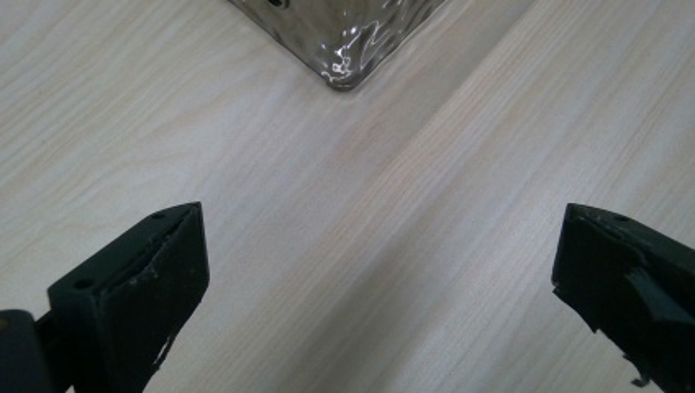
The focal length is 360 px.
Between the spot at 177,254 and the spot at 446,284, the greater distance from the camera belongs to the spot at 446,284.
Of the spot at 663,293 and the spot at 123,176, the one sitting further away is the spot at 123,176.
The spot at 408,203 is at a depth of 17 cm.
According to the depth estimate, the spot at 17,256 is 16 cm from the camera.
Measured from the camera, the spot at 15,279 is 15 cm away.
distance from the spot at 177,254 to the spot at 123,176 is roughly 12 cm
